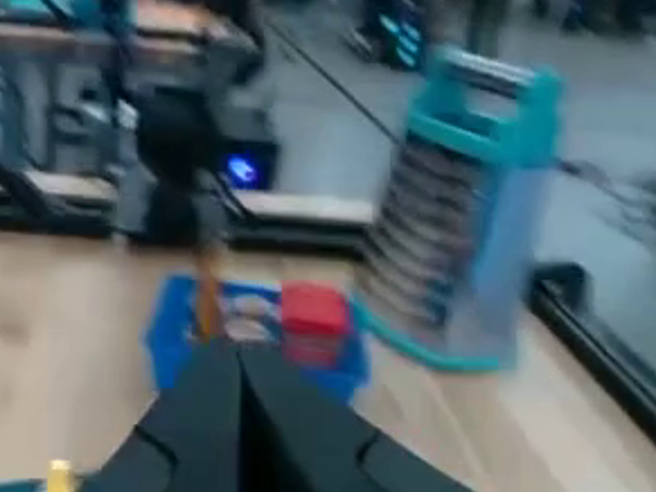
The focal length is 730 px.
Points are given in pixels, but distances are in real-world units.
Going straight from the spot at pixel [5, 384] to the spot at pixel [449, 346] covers 363 mm.
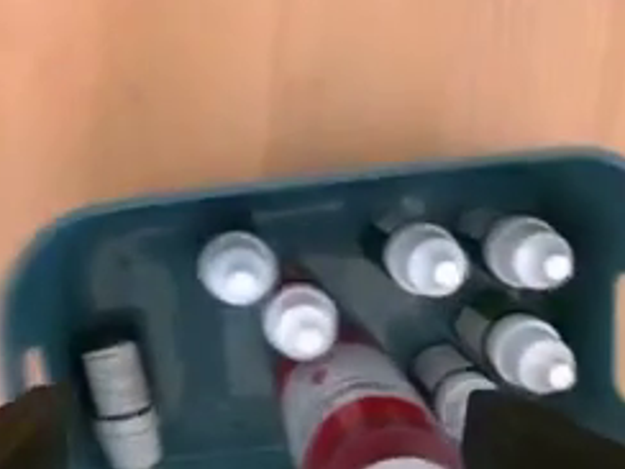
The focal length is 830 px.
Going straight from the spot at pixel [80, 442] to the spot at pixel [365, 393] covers 84 mm.
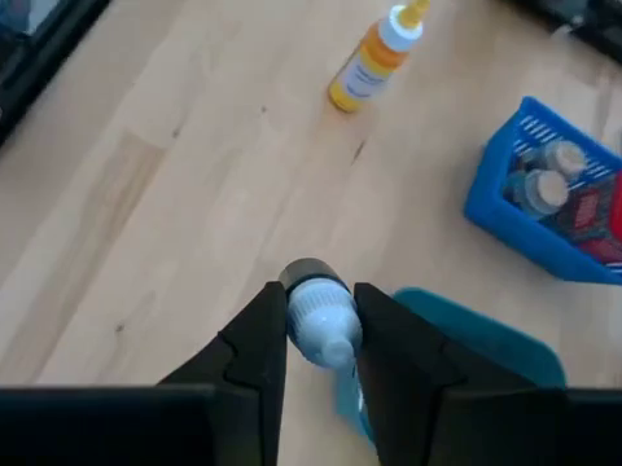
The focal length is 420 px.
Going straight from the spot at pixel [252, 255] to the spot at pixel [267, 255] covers 12 mm.
